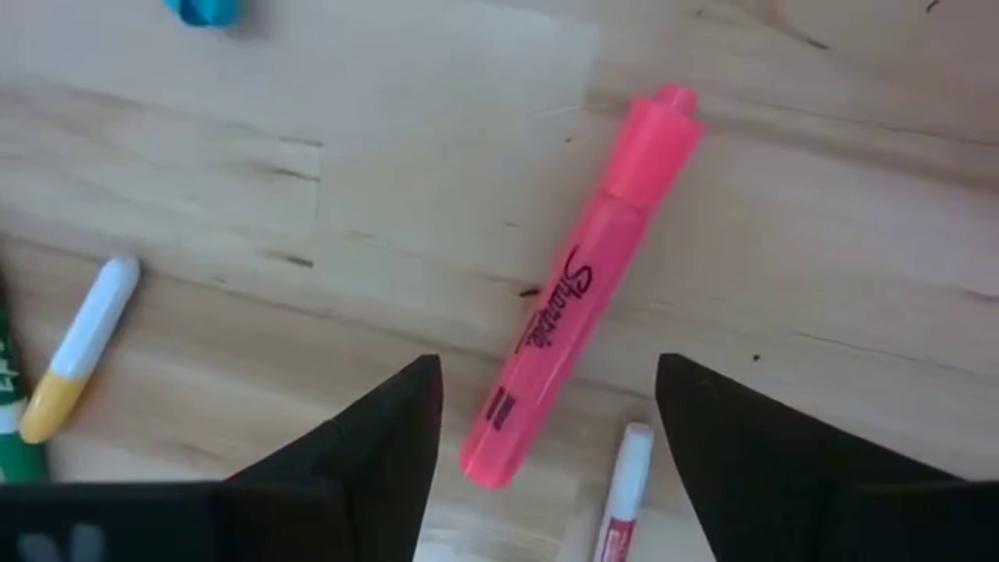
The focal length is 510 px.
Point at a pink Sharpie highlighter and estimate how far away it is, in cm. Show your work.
Pixel: (581, 289)
Edges: (484, 487), (681, 88)
Size in pixels = sqrt((681 - 484)^2 + (487 - 88)^2) = 445 px
Physical size: about 12.3 cm
Distance = focal length * physical size / size in pixels = 510 * 12.3 / 445 = 14.1 cm
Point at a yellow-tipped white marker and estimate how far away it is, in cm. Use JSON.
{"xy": [81, 347], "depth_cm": 17.2}
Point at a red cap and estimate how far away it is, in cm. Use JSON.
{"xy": [620, 498], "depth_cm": 15.7}
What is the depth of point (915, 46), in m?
0.118
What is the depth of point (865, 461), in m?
0.061
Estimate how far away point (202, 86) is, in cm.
14.9
